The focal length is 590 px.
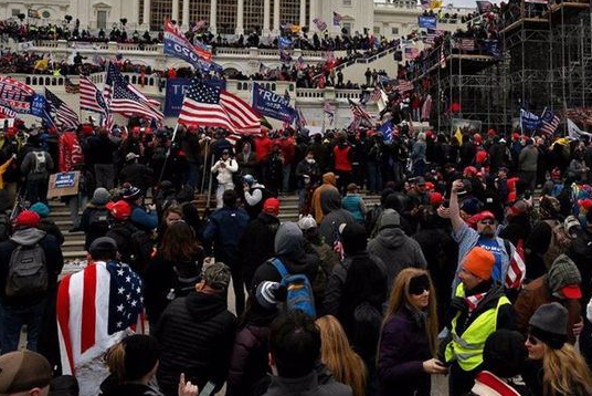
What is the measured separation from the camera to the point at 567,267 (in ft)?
13.8

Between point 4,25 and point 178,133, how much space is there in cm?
4207

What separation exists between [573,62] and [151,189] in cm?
2164

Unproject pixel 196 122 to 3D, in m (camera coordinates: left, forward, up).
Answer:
(1.79, 11.50, 1.48)

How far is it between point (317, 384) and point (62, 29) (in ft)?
183

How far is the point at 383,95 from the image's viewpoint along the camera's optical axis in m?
27.5

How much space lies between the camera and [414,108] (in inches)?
1113

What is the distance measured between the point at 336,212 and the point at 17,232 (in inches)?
115

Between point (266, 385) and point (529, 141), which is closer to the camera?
point (266, 385)

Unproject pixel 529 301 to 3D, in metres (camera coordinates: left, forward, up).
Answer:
(-1.86, 4.57, -0.82)

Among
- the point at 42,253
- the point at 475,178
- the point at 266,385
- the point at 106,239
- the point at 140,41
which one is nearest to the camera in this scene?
the point at 266,385

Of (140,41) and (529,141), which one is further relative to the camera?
(140,41)

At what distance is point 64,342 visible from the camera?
12.7ft

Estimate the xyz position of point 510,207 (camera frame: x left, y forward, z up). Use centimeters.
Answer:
(-247, 651, -12)

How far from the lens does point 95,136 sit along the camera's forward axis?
41.4ft

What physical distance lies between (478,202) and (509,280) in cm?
193

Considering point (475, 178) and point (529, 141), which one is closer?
point (475, 178)

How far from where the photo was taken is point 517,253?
5.36 metres

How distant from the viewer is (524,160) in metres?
12.7

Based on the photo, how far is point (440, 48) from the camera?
27.5 metres

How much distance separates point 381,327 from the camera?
3818 mm

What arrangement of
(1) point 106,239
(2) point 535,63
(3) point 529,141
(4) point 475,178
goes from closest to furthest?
1. (1) point 106,239
2. (4) point 475,178
3. (3) point 529,141
4. (2) point 535,63

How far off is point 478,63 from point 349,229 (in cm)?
2741
